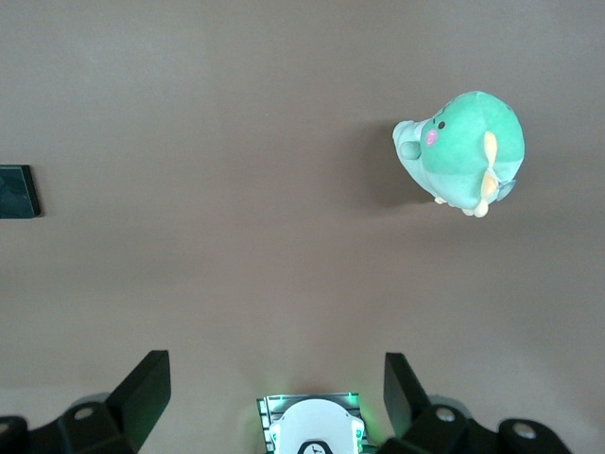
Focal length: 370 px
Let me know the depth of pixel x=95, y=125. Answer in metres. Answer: 0.540 metres
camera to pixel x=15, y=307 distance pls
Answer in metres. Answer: 0.654 metres
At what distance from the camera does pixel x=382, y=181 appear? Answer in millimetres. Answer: 558 millimetres
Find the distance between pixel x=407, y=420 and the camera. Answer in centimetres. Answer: 11.5 centimetres
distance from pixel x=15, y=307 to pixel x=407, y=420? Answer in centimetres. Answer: 77.7 centimetres
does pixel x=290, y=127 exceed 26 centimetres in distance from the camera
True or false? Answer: True
